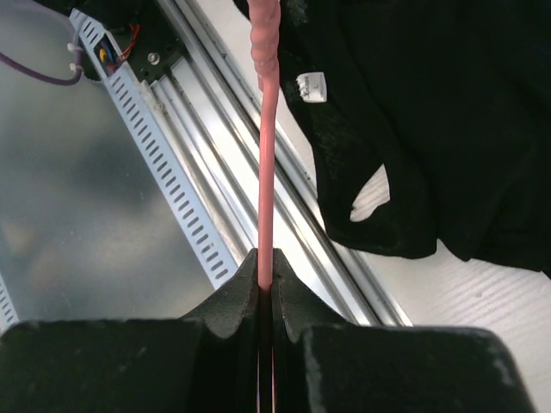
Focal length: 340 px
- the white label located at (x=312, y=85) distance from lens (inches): 10.2
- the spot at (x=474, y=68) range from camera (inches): 9.0
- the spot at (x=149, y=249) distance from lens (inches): 15.8
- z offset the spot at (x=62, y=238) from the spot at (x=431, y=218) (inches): 8.2
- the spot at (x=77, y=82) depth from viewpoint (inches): 17.6
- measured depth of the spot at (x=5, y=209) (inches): 20.4
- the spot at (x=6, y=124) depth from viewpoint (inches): 20.3
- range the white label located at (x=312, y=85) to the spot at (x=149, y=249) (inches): 10.6
